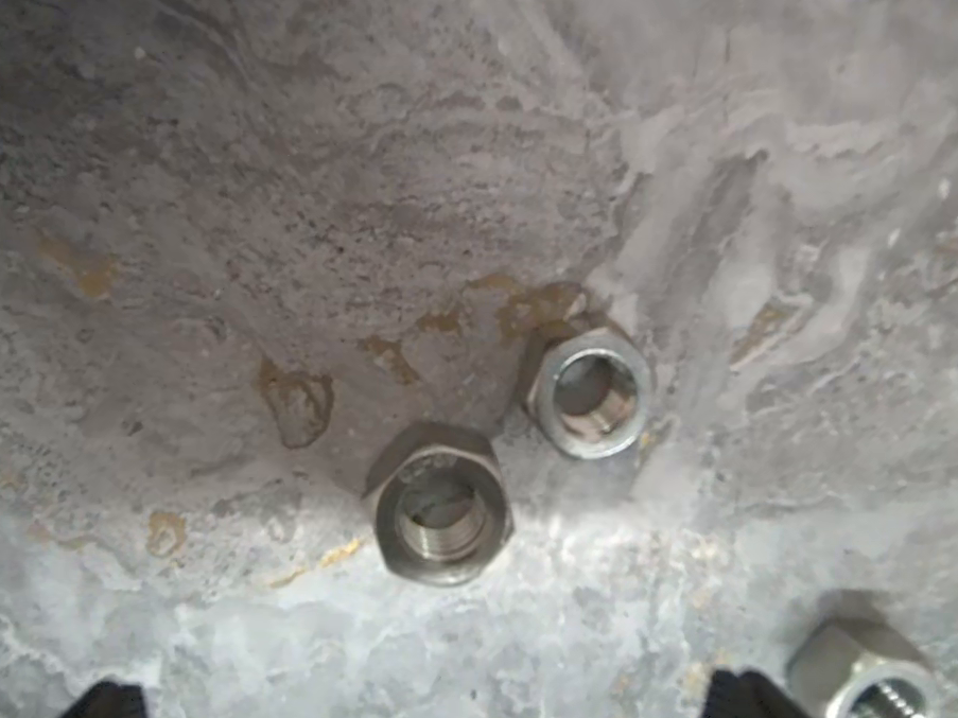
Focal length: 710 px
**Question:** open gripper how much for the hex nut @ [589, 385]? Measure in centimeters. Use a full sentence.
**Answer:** The hex nut @ [589, 385] measures 2.2 cm across.

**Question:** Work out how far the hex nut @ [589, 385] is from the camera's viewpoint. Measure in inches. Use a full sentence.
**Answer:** From the lens, the hex nut @ [589, 385] is about 5.0 in away.

